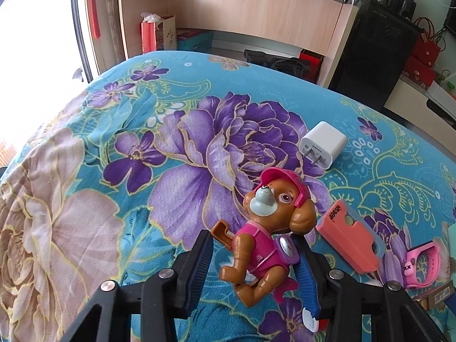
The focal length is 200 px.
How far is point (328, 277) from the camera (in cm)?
7.4
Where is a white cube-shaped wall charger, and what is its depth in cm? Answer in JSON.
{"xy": [322, 149], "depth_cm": 19.7}
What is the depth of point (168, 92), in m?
0.248
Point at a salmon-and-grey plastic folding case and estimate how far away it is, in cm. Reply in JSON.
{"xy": [351, 240], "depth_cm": 14.6}
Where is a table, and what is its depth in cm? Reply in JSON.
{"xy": [79, 180], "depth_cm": 15.3}
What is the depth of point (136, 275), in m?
0.122
